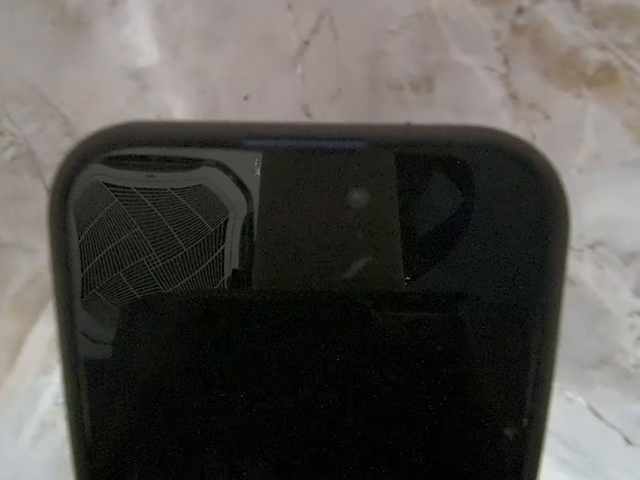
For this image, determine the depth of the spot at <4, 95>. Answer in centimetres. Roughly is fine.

13 cm

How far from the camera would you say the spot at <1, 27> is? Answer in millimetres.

126 mm

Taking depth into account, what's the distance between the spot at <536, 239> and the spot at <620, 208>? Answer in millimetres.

50 mm

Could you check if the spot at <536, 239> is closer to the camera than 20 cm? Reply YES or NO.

YES

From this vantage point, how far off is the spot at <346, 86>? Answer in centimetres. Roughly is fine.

12 cm

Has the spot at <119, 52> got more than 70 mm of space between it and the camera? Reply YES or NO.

YES

